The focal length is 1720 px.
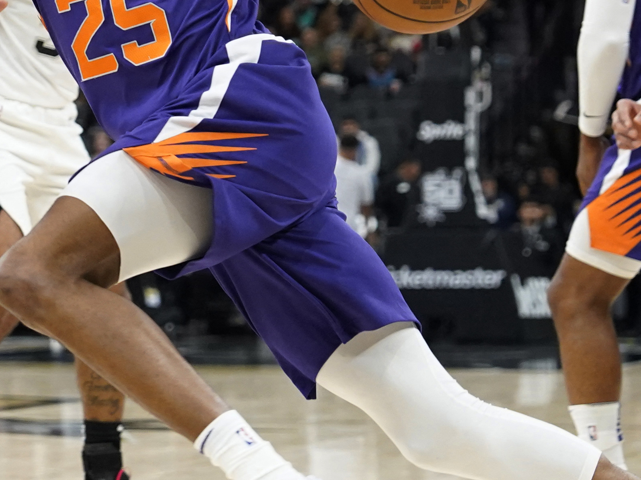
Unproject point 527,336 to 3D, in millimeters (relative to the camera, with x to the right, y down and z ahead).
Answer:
(1492, 698, 12403)

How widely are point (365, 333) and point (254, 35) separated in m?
0.66

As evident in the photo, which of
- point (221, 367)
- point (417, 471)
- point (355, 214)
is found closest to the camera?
point (417, 471)

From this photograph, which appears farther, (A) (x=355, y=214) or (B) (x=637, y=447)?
(A) (x=355, y=214)

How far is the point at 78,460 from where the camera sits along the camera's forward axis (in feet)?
21.6

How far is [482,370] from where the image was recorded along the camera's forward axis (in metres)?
10.7

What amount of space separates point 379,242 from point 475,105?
1379mm

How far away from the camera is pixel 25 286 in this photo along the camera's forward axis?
3050 mm

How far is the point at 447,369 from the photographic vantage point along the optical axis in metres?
11.1

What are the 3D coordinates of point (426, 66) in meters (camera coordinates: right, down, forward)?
(0.89, -1.47, 14.48)

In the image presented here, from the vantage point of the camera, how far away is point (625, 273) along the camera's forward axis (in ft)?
16.2

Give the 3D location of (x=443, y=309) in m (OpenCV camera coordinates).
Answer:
(0.89, 0.51, 12.48)

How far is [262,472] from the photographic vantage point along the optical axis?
9.86 ft

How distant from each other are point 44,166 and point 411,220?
7.72 m

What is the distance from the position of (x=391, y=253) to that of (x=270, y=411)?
14.3 feet

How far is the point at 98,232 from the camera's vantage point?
10.2 feet

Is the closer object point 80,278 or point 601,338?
point 80,278

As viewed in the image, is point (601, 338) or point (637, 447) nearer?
point (601, 338)

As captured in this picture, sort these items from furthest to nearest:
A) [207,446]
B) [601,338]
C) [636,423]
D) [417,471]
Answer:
[636,423], [417,471], [601,338], [207,446]

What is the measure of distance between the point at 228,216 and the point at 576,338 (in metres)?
2.05

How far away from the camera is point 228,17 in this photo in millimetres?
3403

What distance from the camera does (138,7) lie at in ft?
11.0

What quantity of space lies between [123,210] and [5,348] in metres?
10.3
